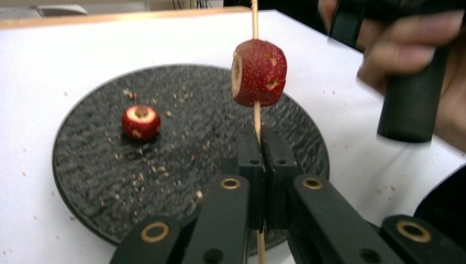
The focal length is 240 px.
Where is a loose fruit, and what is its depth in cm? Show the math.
Pixel: (141, 121)
Edges: (122, 123), (159, 123)
Span in the image = 159 - 122 = 37 px
Actual span: about 2.8 cm
Distance = focal length * actual span / span in the image = 240 * 2.8 / 37 = 18.2 cm
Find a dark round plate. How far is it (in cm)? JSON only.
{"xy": [99, 182], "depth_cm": 15.1}
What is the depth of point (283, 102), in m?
0.248
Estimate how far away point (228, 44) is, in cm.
38.5
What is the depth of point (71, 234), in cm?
14.2
